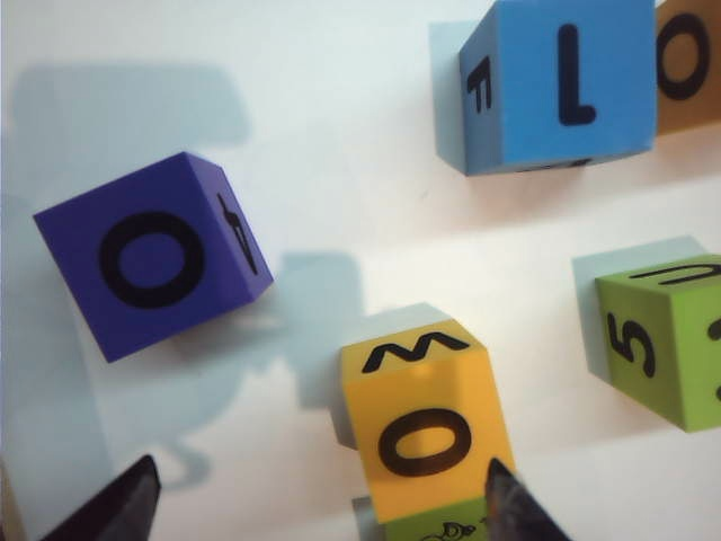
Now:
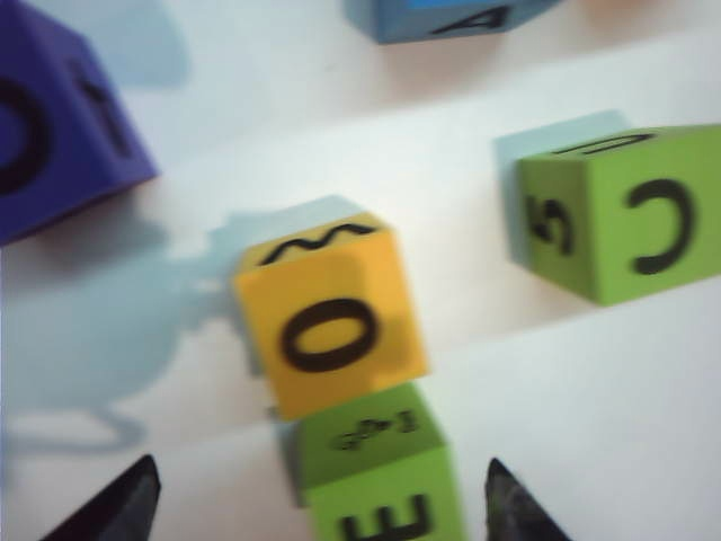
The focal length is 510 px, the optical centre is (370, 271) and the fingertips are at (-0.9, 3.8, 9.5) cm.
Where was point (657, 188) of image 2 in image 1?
out of view
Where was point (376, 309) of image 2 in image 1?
[468, 421]
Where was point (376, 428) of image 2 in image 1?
[458, 532]
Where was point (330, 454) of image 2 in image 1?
out of view
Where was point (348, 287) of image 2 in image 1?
[444, 399]
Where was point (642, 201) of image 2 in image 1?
out of view
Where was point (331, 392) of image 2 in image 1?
[423, 497]
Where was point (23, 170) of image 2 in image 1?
[178, 287]
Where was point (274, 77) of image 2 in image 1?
[374, 201]
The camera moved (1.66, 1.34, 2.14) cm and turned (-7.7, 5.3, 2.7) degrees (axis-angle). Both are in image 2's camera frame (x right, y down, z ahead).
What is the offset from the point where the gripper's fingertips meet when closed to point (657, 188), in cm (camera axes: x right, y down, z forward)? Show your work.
Same point in image 1: out of view, so can't triangulate
Depth by eye: about 16.3 cm
Right of the camera = (x - centre x) * depth / focal length = (657 - 370) * 16.3 / 510 = 9.2 cm
Down from the camera = (y - centre y) * depth / focal length = (188 - 271) * 16.3 / 510 = -2.7 cm
Offset = (right, down, depth) - fingertips = (9.2, -2.7, 16.3) - (-0.9, 3.8, 9.5) = (10.1, -6.5, 6.8) cm
Between the fingers? no
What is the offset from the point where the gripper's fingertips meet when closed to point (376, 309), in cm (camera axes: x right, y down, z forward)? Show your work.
Same point in image 1: (468, 421)
Lens distortion: small
With the camera's turn undone = (468, 421) rotated by (7.7, -5.3, -2.7) degrees = (423, 344)
Shift in x = 423 - 376 = 47 px
Pixels from centre = 423 - 370 = 53 px
Depth = (focal length * move right - pixels from centre * move ahead) / shift = (510 * 1.66 - 53 * 2.14) / 47 = (846.6 - 113.42) / 47 = 733.18 / 47 = 15.6 cm
Right of the camera = (x - centre x) * depth / focal length = (376 - 370) * 15.6 / 510 = 0.2 cm
Down from the camera = (y - centre y) * depth / focal length = (309 - 271) * 15.6 / 510 = 1.2 cm
Offset = (right, down, depth) - fingertips = (0.2, 1.2, 15.6) - (-0.9, 3.8, 9.5) = (1.1, -2.6, 6.1) cm
Between the fingers? no
